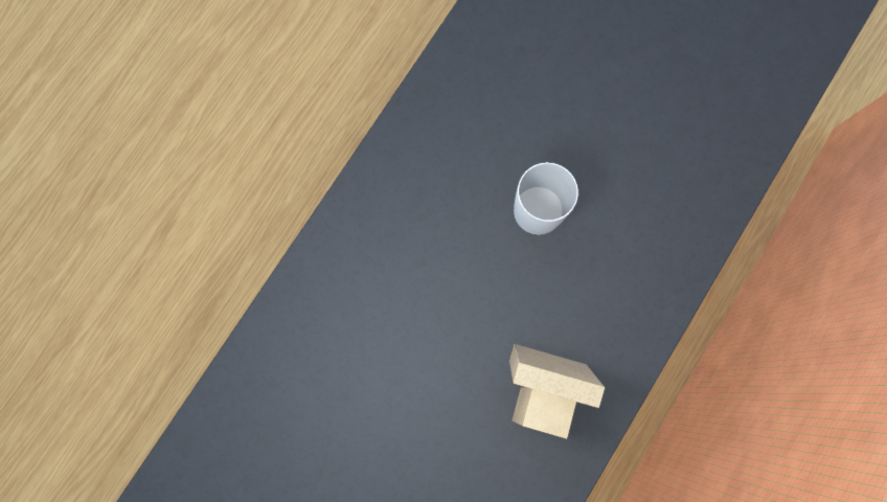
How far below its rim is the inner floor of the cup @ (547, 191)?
4.2 inches
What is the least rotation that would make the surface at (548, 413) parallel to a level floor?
0 deg
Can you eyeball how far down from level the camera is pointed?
80 deg
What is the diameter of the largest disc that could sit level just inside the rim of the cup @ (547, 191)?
2.9 inches
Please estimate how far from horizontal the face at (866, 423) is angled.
90 deg
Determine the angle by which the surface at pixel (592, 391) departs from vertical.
79 deg
